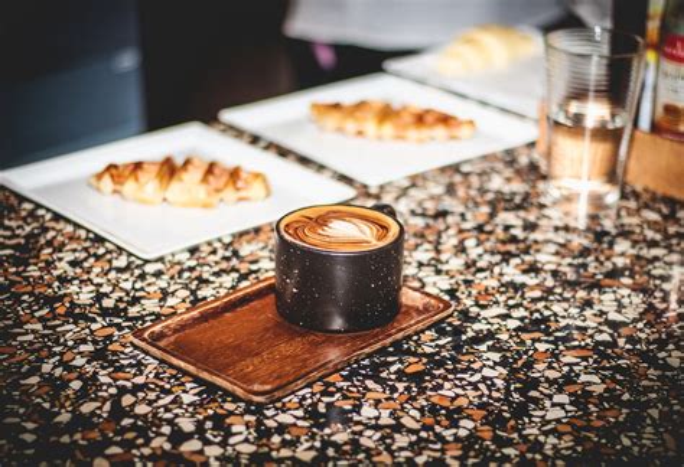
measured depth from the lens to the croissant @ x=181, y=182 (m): 1.172
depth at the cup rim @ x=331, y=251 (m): 0.933
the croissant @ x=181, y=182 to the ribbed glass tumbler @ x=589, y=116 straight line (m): 0.329
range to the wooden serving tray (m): 0.956
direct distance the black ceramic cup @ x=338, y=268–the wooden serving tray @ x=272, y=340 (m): 0.067
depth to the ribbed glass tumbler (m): 1.175
